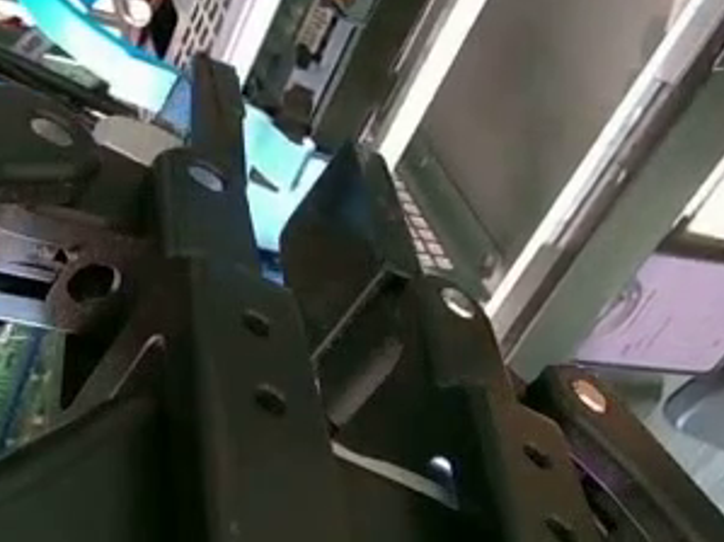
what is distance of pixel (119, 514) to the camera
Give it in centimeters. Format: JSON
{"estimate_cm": 7.3}
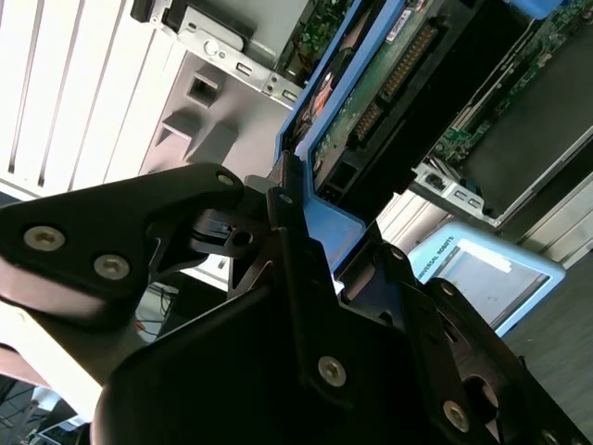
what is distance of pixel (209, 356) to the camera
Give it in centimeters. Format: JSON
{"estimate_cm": 6.4}
